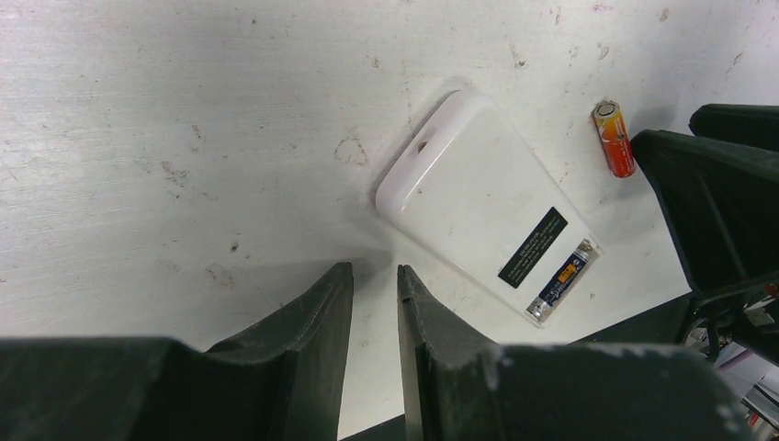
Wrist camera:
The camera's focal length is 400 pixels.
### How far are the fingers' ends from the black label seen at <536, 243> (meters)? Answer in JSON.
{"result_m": 0.073}

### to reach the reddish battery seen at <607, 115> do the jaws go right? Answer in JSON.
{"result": true}

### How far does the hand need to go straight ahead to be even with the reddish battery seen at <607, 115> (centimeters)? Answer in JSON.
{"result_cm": 7.0}

